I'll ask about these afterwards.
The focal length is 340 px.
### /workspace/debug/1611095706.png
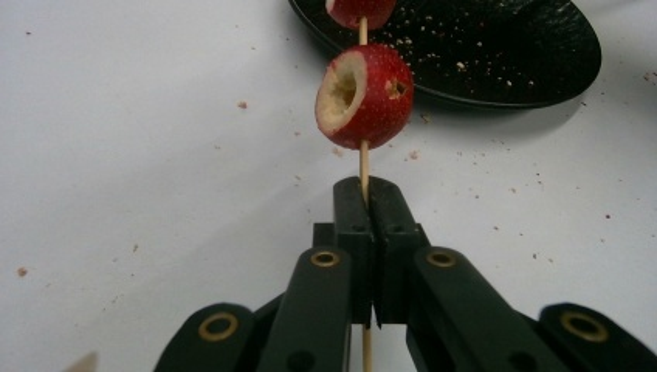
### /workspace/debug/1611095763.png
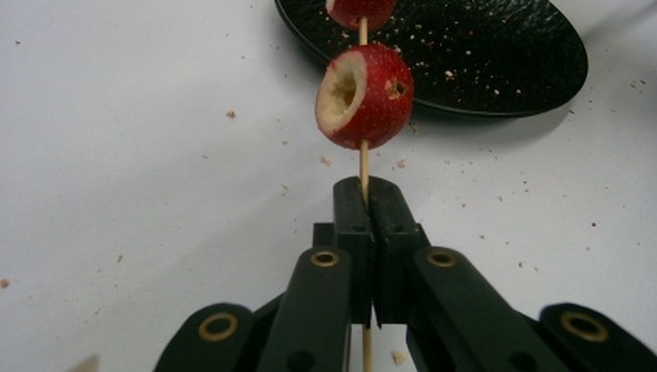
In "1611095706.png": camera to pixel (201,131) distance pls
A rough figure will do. ~16 cm
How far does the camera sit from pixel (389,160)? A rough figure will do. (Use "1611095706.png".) ~16 cm
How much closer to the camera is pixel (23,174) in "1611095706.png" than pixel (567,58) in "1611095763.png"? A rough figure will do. 8 cm
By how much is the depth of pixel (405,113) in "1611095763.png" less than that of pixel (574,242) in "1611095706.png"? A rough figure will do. 7 cm
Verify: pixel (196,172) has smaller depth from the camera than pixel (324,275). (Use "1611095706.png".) no
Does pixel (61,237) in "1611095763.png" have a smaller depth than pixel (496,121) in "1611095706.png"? yes
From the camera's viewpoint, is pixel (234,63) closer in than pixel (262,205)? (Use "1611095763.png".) no
